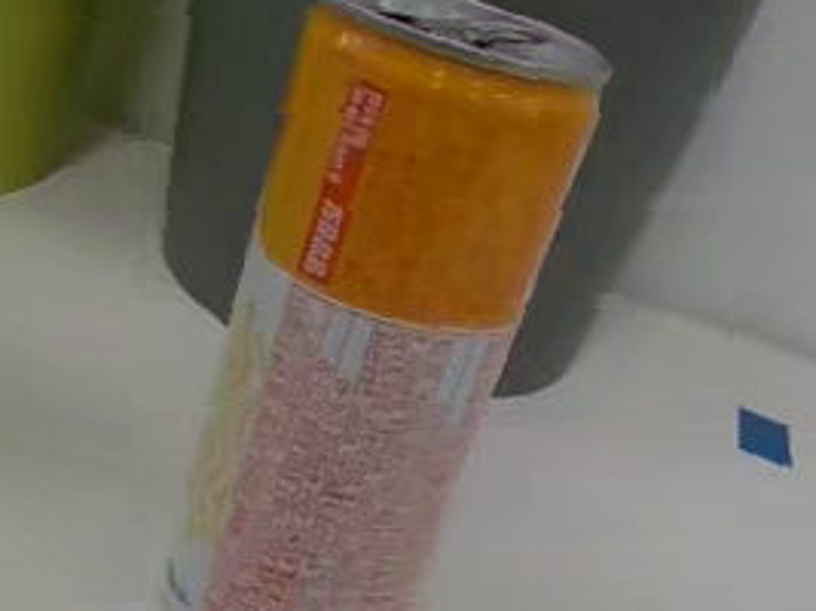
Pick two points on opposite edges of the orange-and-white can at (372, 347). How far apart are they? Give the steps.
Real size ≈ 5.0 cm
Edges: (232, 305), (495, 384)
Apparent size = √((495 - 232)² + (384 - 305)²) = 275 px
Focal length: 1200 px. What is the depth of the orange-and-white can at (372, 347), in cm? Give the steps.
Depth = focal length · real size / apparent size = 1200 · 5.0 / 275 = 21.8 cm
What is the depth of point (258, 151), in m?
0.36
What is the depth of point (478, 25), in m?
0.20
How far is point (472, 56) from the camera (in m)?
0.18
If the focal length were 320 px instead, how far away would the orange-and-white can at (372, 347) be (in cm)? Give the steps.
Depth = focal length · real size / apparent size = 320 · 5.0 / 275 = 5.8 cm
